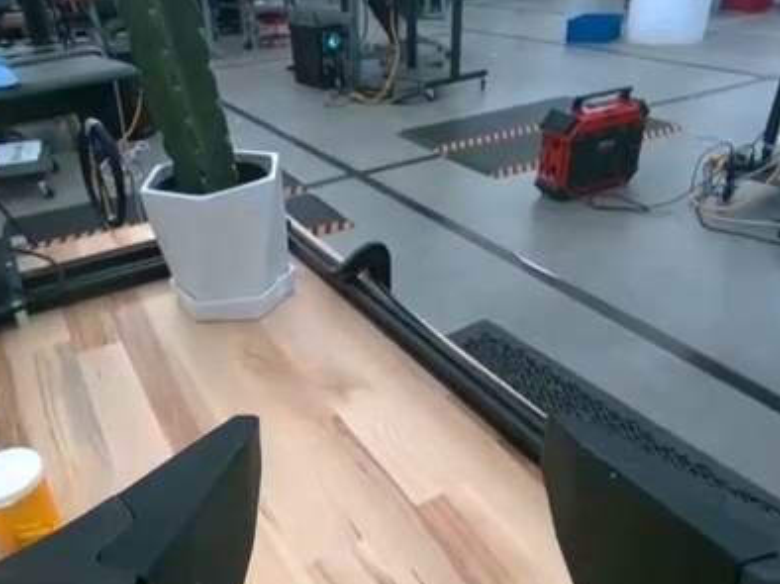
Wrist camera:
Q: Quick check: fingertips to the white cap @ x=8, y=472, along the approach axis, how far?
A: Approximately 24.1 cm
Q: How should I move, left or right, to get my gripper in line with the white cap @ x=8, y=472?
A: Left
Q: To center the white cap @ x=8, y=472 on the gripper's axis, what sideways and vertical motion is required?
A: 21.1 cm to the left and 17.1 cm down
